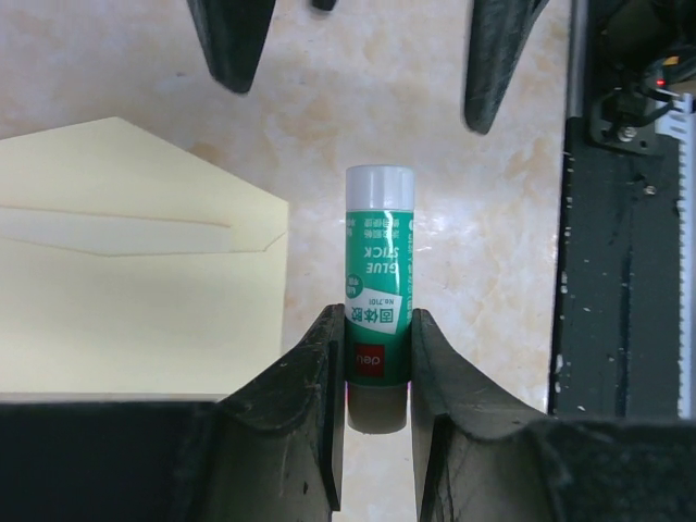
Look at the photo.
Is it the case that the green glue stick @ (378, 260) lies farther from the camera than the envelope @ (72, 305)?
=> No.
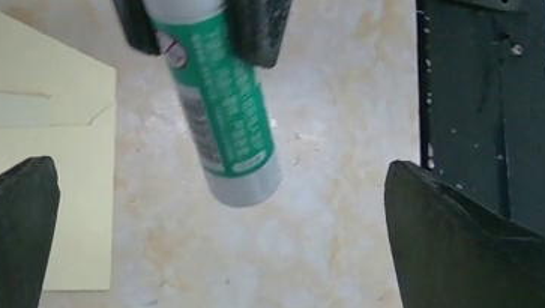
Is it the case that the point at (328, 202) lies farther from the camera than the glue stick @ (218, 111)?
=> Yes.
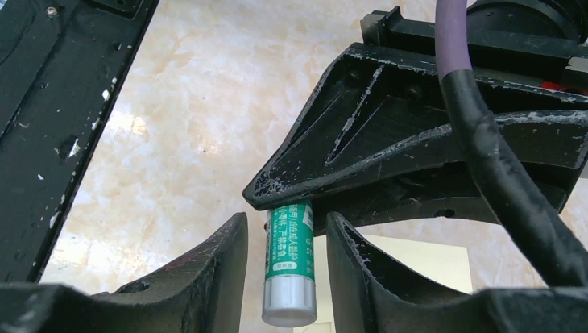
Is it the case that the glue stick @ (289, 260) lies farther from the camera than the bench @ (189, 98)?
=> No.
